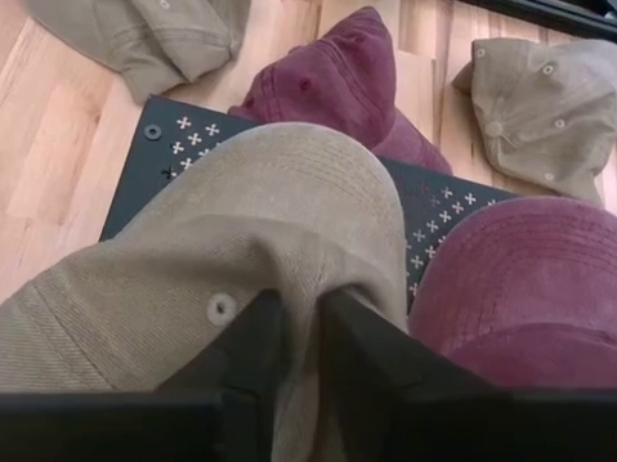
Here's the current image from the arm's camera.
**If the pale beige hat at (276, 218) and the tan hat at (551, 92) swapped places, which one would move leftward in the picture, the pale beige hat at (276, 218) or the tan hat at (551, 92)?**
the tan hat

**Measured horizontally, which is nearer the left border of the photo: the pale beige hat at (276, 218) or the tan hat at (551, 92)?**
the pale beige hat

